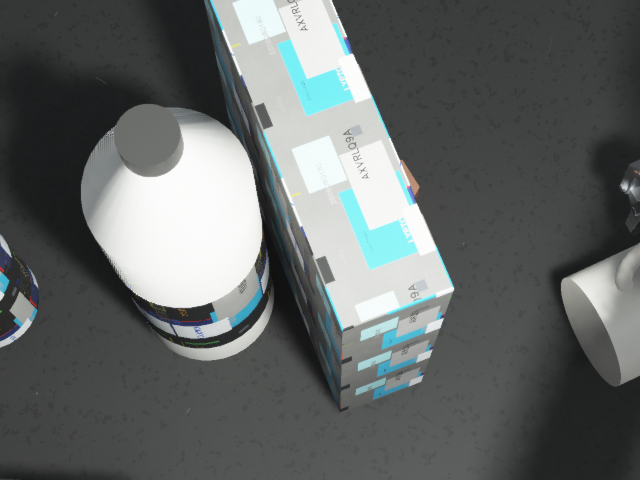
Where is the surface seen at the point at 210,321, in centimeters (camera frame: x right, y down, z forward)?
(-6.4, 4.7, 79.5)

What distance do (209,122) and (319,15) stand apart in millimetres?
77

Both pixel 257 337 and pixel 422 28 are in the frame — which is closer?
pixel 257 337

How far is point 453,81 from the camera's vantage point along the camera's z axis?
955 mm

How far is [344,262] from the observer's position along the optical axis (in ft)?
2.133

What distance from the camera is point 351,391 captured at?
0.822 metres

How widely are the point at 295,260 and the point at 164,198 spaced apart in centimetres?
14.9

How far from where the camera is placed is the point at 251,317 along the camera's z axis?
0.845 meters

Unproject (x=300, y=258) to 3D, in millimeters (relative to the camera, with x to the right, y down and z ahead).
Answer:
(-10, 10, 732)

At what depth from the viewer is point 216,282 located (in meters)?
0.723

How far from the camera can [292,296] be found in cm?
91.4

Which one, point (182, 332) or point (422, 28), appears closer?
point (182, 332)

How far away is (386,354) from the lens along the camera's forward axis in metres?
0.747

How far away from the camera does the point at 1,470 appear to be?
885 millimetres

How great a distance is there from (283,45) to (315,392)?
0.292m

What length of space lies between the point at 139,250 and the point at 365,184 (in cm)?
11.5

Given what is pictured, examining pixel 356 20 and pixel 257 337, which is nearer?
pixel 257 337
